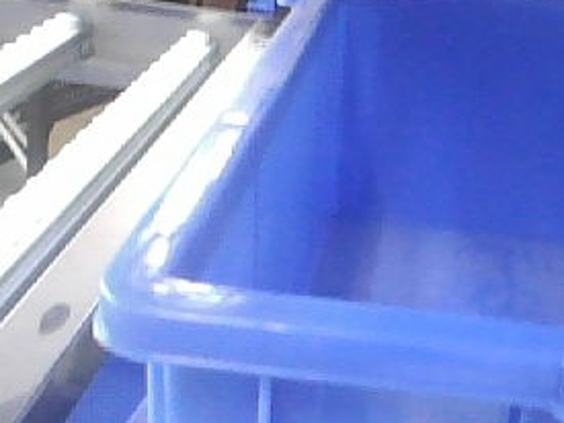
**Question:** I need to know which of the spot at (191, 374) and the spot at (15, 354) is farther from the camera.
**Answer:** The spot at (15, 354)

**Question:** How far away from the viewer does the spot at (482, 329) sit? No need to be exact. Say it as you would aloud.
**Answer:** Twenty-five centimetres

**Question:** What is the distance between the camera and the spot at (519, 245)? No need to be exact. Say it as you would aloud.
**Answer:** Sixty-seven centimetres

**Question:** At what distance from the camera does the spot at (472, 329) appear? No need to be exact. Say it as you would aloud.
**Answer:** Twenty-five centimetres

**Question:** Taking depth into account, what's the distance between the spot at (15, 354) and the spot at (534, 105)? No need to be exact. Say it as you would aloud.
**Answer:** Thirty-five centimetres

